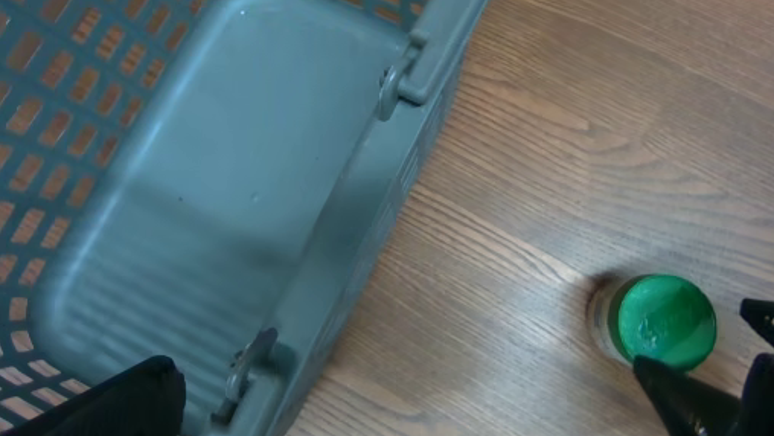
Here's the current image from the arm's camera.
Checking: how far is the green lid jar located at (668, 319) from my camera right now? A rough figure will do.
13in.
